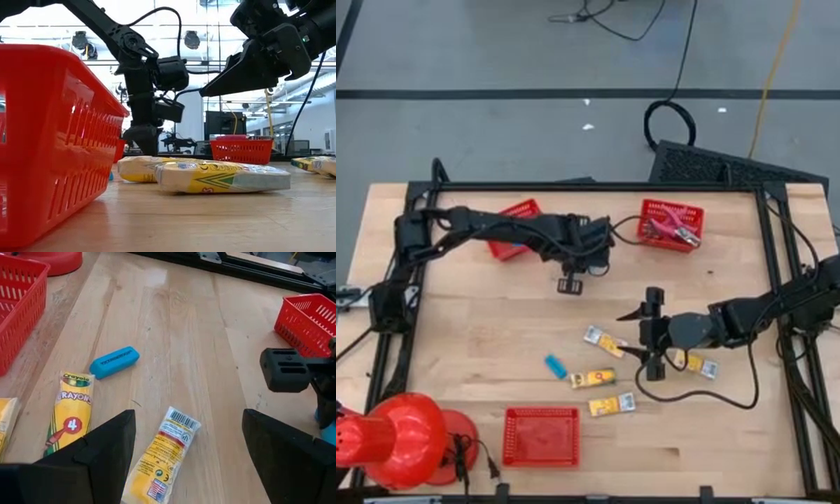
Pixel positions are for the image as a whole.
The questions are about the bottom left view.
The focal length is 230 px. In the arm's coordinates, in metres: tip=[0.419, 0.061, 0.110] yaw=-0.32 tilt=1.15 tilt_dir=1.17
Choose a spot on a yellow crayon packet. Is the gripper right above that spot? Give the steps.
Yellow crayon packet: pixel (73, 409)
Spot straight below the gripper: (159, 487)
Gap right in the image ≈ -0.078 m
Gap up in the image ≈ 0.055 m
Image right, in the arm's axes = (cos(yaw), sin(yaw)) = (cos(-0.32), sin(-0.32)) = (0.949, -0.315)
Image up, in the arm's axes = (-sin(yaw), cos(yaw)) = (0.315, 0.949)
Move = gap right × image right + gap up × image up = -0.078 × (0.949, -0.315) + 0.055 × (0.315, 0.949) = (-0.057, 0.077) m
New position = tip + move = (0.419, 0.061) + (-0.057, 0.077) = (0.362, 0.138) m
Length of the move = √((-0.057)² + 0.077²) = 0.096 m
Lined up (within 0.02 m)? 0.096 ≥ 0.02, so no
